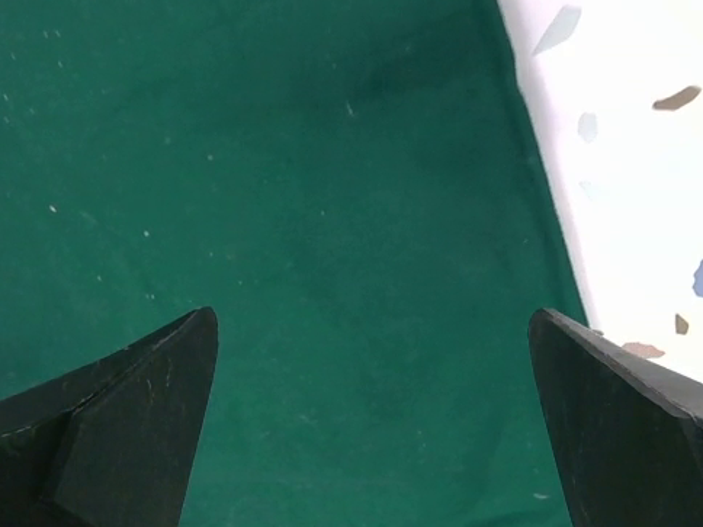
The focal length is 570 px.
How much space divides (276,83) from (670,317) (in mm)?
181

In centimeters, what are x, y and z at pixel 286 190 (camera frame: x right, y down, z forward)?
(-2.5, -2.8, 22.3)

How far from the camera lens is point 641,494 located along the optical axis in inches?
3.38

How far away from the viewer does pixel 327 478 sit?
0.321 metres

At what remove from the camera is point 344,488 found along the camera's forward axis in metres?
0.324

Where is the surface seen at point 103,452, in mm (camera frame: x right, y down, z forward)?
(-38, 29, 90)

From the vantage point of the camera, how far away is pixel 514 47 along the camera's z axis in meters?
0.180

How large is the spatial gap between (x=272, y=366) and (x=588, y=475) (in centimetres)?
19.0

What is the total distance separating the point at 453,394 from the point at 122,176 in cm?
17.4

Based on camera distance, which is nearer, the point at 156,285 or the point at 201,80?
the point at 201,80

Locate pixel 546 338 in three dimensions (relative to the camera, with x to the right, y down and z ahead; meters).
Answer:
(0.046, 0.018, 0.133)

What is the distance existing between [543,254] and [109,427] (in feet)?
0.566

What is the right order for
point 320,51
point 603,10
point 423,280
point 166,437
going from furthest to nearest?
point 423,280, point 320,51, point 603,10, point 166,437

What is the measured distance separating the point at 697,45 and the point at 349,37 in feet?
0.360

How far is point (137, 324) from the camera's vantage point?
0.912 feet

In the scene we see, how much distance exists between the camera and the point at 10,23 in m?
0.205

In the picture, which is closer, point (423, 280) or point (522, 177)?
point (522, 177)

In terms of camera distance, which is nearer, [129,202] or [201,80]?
[201,80]

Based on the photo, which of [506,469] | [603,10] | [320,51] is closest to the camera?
[603,10]

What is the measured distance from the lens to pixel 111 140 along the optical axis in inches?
8.82

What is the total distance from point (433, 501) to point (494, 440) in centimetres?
6.1

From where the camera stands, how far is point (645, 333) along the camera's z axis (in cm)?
23.5

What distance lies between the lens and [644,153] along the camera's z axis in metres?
0.192
